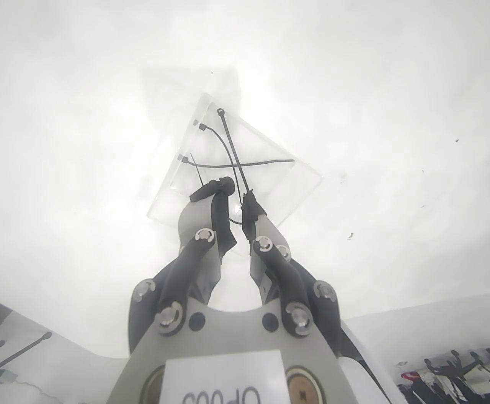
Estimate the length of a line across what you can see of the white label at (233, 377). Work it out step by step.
Real size ≈ 3.3 cm
Edges: (164, 377), (285, 377)
Size in the image = 285 - 164 = 121 px
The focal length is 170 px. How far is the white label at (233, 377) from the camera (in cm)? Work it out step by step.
Depth = focal length · real size / size in the image = 170 · 3.3 / 121 = 4.6 cm
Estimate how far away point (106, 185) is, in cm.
15.8
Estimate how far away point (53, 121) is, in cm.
13.1
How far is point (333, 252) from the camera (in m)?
0.22
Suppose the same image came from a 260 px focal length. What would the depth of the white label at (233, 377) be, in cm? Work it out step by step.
Depth = focal length · real size / size in the image = 260 · 3.3 / 121 = 7.1 cm
